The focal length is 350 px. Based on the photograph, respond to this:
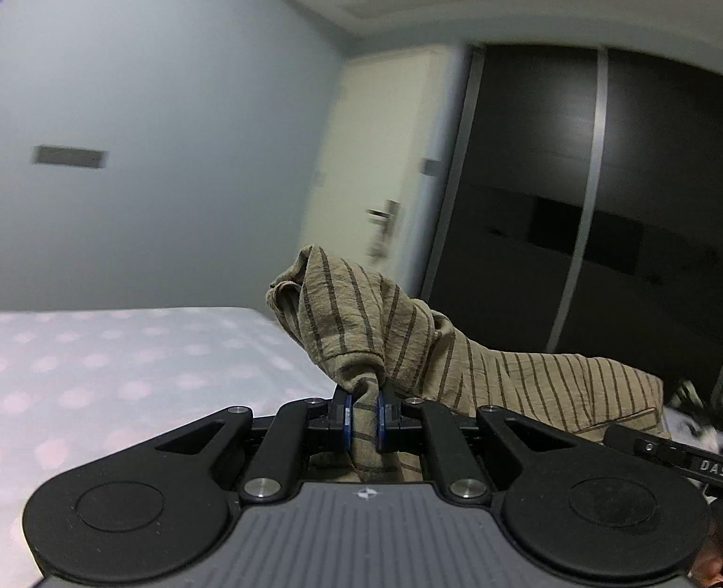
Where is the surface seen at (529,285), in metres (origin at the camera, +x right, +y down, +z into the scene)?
(0.757, -0.039, 1.443)

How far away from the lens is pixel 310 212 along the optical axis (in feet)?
7.801

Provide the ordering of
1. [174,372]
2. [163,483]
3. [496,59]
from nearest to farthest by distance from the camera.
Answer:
[163,483]
[174,372]
[496,59]

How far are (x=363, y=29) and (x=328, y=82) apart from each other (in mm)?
555

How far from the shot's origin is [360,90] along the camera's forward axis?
207.9 centimetres

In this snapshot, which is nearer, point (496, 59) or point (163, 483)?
point (163, 483)

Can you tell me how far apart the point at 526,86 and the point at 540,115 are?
0.647 feet

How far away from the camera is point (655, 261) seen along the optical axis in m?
1.025

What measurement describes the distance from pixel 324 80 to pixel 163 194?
1.340 m

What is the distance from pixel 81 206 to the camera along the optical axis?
1.316 metres

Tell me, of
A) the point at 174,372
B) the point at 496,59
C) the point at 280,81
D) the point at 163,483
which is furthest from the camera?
the point at 280,81

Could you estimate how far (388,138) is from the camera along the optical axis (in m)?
1.913

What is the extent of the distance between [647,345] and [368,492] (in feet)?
5.020

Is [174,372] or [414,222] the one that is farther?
[414,222]

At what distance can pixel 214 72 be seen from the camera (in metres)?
1.586

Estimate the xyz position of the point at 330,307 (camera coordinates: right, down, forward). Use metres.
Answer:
(-0.012, 0.005, 0.138)

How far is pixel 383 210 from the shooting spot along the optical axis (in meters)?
1.937

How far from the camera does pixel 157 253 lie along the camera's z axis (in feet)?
5.582

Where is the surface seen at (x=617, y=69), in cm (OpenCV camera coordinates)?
(121.3, -108.5, 104.4)

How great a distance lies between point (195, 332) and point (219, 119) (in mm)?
1402

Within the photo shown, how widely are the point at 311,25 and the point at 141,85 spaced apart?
1.256 metres

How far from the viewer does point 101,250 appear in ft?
4.789

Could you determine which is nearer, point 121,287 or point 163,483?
point 163,483
